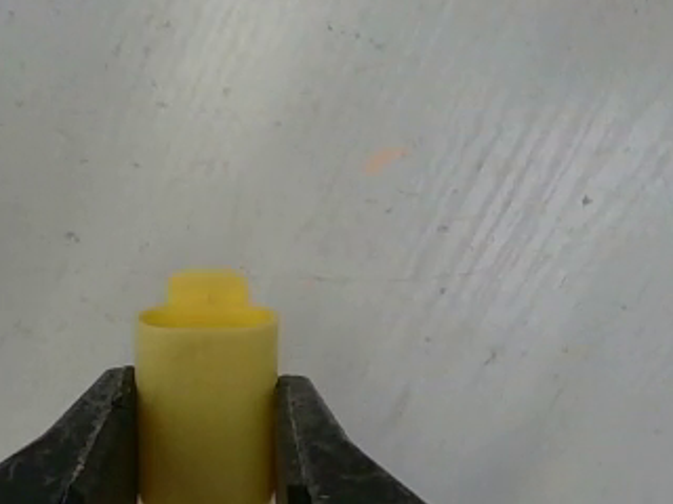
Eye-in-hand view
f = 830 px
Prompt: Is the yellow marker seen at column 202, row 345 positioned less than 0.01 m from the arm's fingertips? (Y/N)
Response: N.

